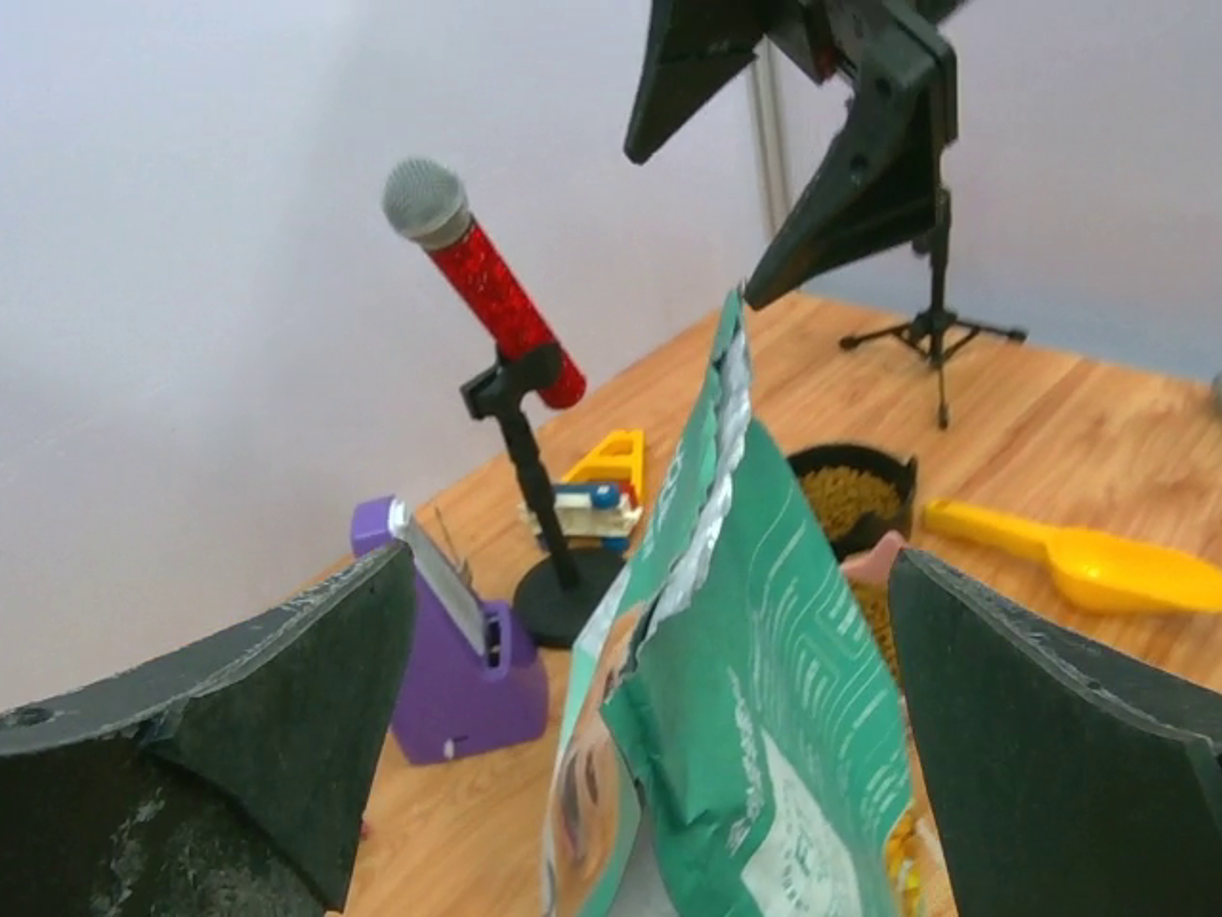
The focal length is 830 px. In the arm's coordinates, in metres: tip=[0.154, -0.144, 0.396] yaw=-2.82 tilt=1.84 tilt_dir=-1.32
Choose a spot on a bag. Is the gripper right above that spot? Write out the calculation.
Bag: pixel (732, 725)
Spot straight below the gripper: (723, 800)
Offset right in the image ≈ 0.003 m
Offset up in the image ≈ 0.030 m
Image right, in the arm's axes = (cos(yaw), sin(yaw)) = (cos(-2.82), sin(-2.82)) = (-0.949, -0.316)
Image up, in the arm's axes = (-sin(yaw), cos(yaw)) = (0.316, -0.949)
Move = offset right × image right + offset up × image up = 0.003 × (-0.949, -0.316) + 0.030 × (0.316, -0.949) = (0.007, -0.029) m
New position = tip + move = (0.154, -0.144) + (0.007, -0.029) = (0.161, -0.173) m
Distance to move = √(0.007² + (-0.029)²) = 0.030 m
Lined up (within 0.02 m)? 0.030 ≥ 0.02, so no
